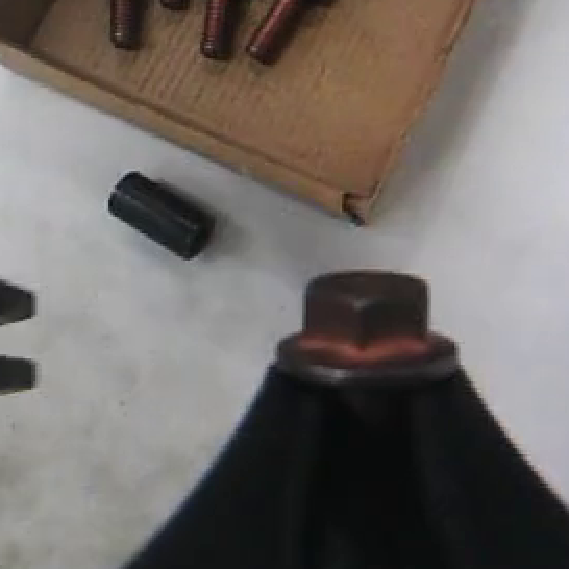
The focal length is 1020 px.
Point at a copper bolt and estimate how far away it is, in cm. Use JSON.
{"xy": [365, 326], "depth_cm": 10.6}
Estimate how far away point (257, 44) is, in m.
0.371
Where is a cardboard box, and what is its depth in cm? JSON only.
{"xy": [157, 113], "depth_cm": 33.9}
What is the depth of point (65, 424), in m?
0.351
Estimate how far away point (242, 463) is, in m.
0.091
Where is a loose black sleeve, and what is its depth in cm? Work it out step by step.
Location: (157, 215)
Edges: (117, 184), (209, 242)
Size in the image = √((209 - 117)² + (242 - 184)²) = 109 px
Physical size ≈ 3.8 cm
Depth = focal length · physical size / size in the image = 1020 · 3.8 / 109 = 35.6 cm
